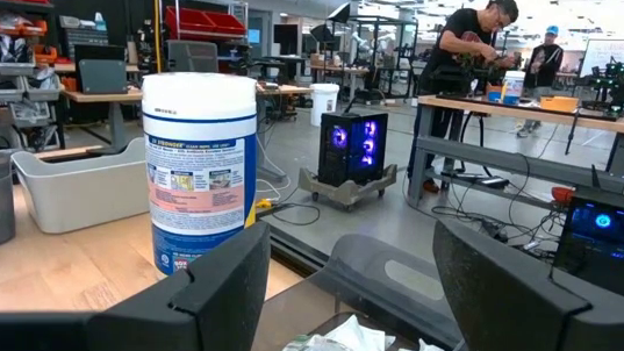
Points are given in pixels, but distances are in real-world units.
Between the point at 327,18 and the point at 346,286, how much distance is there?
4.762m

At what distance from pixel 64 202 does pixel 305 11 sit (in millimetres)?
5016

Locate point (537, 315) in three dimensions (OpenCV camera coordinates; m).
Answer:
(0.039, 0.024, 0.065)

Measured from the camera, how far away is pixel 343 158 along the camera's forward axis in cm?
172.3

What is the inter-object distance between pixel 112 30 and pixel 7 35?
2.344 metres

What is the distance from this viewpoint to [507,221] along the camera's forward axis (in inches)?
99.30

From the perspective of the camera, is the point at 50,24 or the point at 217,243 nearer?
the point at 217,243

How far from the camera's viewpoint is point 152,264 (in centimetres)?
43.7

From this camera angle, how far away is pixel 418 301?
0.346 m

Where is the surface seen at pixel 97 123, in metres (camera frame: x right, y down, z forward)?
(-2.152, -0.518, 3.779)

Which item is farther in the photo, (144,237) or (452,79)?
(452,79)

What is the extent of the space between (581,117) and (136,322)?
1935 millimetres

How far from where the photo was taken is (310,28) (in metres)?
4.995

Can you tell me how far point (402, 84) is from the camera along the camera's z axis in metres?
4.951

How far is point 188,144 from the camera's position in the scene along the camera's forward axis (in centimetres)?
33.8

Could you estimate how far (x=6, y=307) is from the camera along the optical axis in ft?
1.158

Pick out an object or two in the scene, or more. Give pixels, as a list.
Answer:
- glowing purple computer case (353,145)
- person (464,47)
- workbench (522,116)
